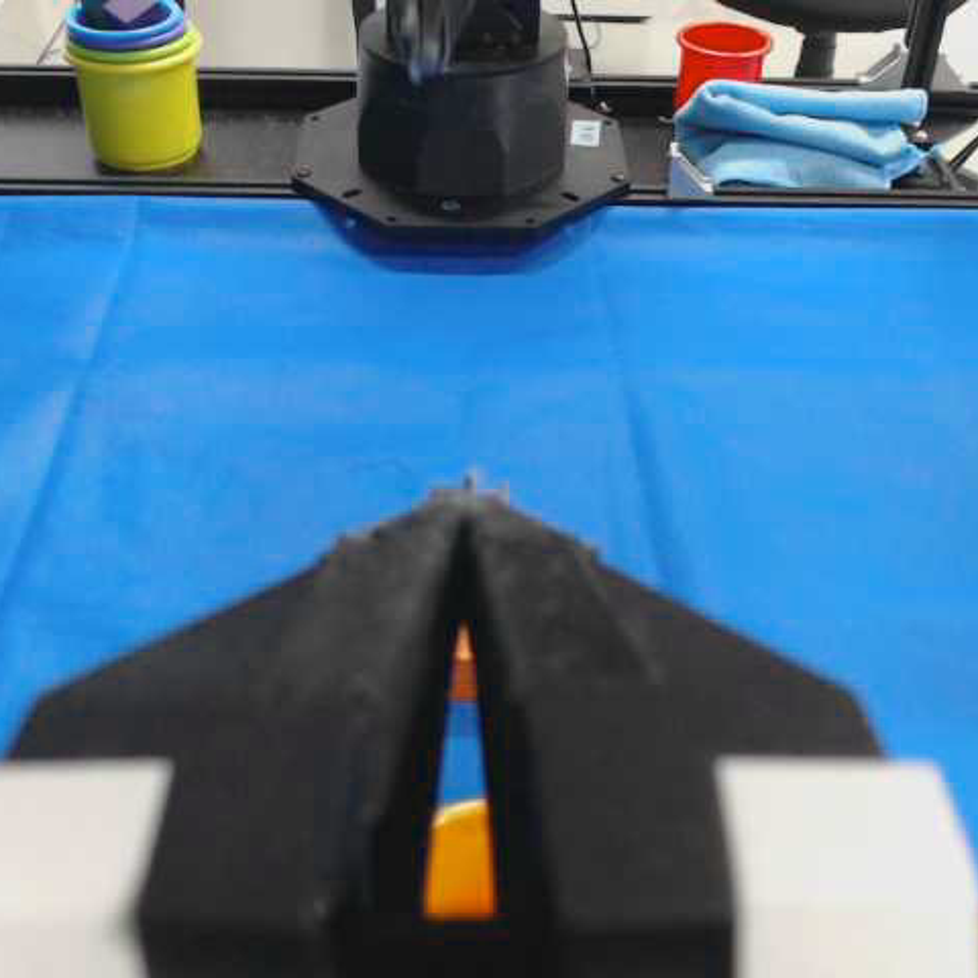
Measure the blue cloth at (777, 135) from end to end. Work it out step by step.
Physical size ≈ 15.8 cm
Edge pixels: (676, 130), (906, 142)
Apparent size = √((906 − 676)² + (142 − 130)²) = 230 px
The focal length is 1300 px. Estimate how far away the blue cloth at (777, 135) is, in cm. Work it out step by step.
Distance from the camera = focal length × physical size ÷ apparent size = 1300 × 15.8 ÷ 230 = 89.3 cm
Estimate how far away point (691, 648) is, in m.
0.082
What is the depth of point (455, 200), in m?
0.792
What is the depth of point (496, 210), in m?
0.788
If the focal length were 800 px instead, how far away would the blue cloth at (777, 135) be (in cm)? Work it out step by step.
Distance from the camera = focal length × physical size ÷ apparent size = 800 × 15.8 ÷ 230 = 55.0 cm
